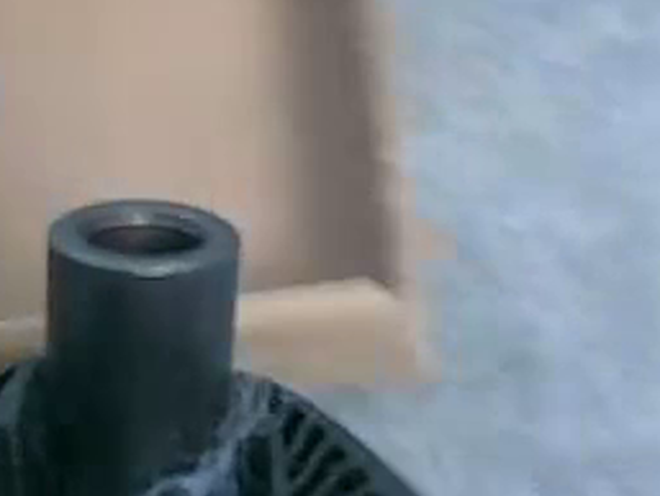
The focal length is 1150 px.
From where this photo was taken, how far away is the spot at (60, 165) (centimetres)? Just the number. 25.4
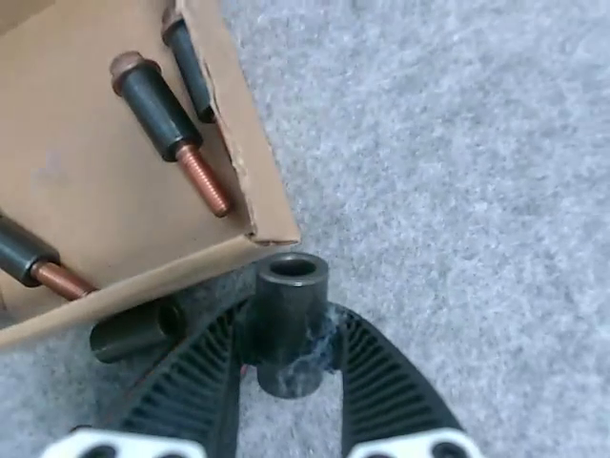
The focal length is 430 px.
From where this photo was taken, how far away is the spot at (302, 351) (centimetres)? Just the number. 10.6
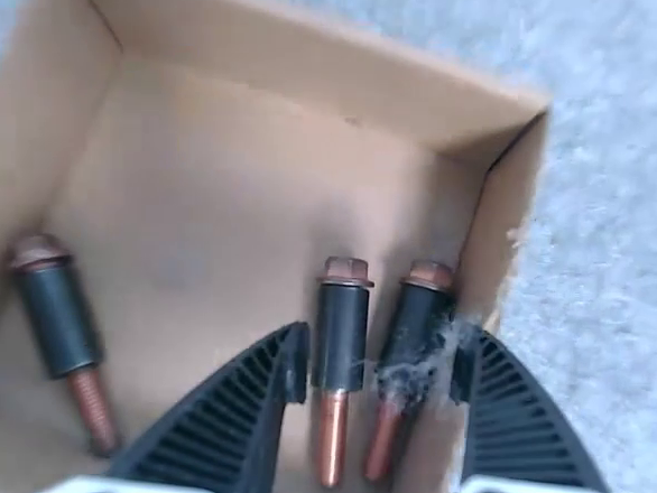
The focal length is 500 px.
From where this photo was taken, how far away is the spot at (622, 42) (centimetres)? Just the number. 20.3
